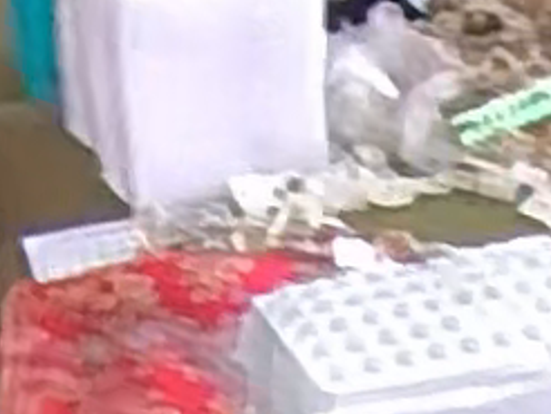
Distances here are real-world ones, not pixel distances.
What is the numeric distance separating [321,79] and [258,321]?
1.366ft

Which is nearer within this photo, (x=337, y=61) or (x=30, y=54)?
(x=337, y=61)

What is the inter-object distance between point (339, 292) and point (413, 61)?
0.507m

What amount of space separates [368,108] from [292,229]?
0.157m

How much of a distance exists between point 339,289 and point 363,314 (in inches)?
0.81

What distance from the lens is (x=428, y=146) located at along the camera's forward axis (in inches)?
37.97

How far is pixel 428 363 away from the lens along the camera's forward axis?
487 mm

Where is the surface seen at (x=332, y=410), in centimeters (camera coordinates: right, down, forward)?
(1.8, 6.4, 46.5)

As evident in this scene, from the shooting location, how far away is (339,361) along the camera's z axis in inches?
19.26

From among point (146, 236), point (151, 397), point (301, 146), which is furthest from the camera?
point (301, 146)

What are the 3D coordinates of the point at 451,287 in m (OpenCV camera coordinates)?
(0.063, 0.029, 0.527)

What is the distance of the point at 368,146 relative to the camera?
975 millimetres

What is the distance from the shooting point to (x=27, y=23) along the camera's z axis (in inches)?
44.76

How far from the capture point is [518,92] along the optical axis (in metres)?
0.955

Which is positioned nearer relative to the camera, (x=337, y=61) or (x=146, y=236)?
(x=146, y=236)

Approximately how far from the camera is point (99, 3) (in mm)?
895

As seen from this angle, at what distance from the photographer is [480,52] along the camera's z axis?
100.4 cm

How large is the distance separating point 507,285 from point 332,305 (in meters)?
0.063

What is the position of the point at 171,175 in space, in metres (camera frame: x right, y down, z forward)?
(-0.065, -0.019, 0.916)

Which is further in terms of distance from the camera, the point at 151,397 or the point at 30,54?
the point at 30,54

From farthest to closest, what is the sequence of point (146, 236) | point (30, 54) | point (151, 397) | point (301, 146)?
point (30, 54) > point (301, 146) > point (146, 236) > point (151, 397)

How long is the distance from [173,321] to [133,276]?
0.036 m

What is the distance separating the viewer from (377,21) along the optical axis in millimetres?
1020
